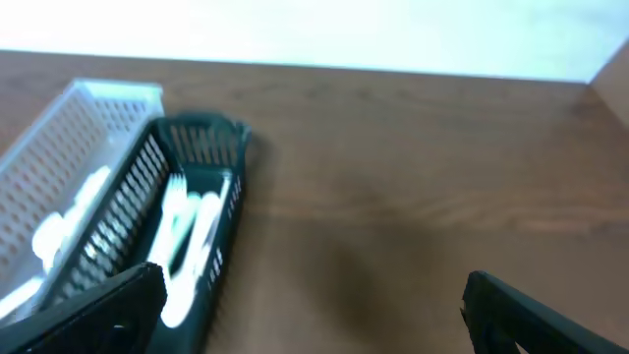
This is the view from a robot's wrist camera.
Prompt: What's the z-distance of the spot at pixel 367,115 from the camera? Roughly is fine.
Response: around 545 mm

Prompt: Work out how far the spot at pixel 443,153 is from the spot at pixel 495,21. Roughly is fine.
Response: around 259 mm

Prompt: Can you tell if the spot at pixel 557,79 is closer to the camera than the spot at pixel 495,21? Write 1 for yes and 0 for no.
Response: 0

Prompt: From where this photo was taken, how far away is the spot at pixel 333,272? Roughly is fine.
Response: around 370 mm

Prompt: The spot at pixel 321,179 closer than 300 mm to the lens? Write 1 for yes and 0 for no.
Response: 0

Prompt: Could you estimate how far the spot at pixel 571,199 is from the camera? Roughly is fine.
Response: around 450 mm

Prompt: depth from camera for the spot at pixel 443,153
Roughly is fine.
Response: around 497 mm

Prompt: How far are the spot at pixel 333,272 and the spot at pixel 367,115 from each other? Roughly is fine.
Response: around 286 mm

